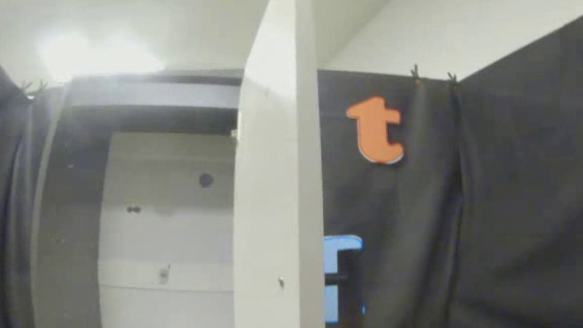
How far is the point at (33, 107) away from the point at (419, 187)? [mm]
1497 mm

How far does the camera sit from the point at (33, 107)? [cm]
102.6 cm

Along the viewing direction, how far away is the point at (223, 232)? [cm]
74.7 cm

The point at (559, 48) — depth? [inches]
26.3 in

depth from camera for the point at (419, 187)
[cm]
100.4 cm

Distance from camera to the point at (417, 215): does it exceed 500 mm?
yes

